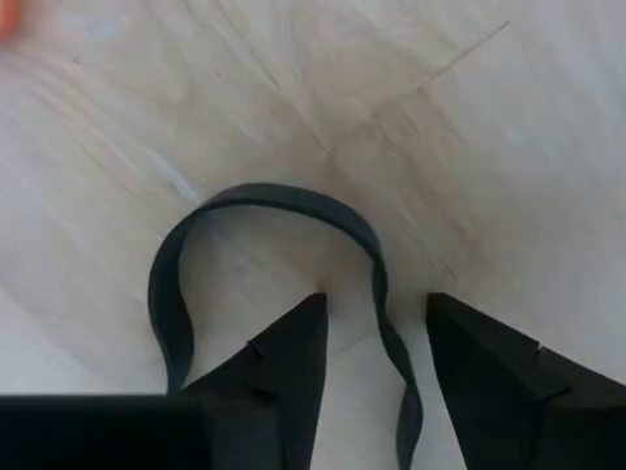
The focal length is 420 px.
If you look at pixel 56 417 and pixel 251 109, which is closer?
pixel 56 417

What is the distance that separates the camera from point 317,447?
0.366 ft

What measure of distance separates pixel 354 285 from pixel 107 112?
5.9 cm

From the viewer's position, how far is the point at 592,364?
9.7 cm

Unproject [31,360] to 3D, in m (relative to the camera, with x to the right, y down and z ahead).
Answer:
(-0.069, 0.031, 0.106)

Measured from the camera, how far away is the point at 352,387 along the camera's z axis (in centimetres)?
10.1

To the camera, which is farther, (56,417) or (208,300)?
(208,300)

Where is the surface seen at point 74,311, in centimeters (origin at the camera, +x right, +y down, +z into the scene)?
(-5.4, 1.7, 9.8)

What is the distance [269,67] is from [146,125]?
0.085 ft

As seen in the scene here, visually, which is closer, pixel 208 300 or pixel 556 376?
pixel 556 376

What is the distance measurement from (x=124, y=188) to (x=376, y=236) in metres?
0.052

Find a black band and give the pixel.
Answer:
(266, 195)

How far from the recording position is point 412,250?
0.287ft

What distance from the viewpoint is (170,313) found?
99 millimetres

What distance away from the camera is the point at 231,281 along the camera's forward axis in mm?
95

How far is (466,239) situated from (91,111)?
0.078m

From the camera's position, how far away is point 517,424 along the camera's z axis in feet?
0.205

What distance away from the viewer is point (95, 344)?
0.101 metres
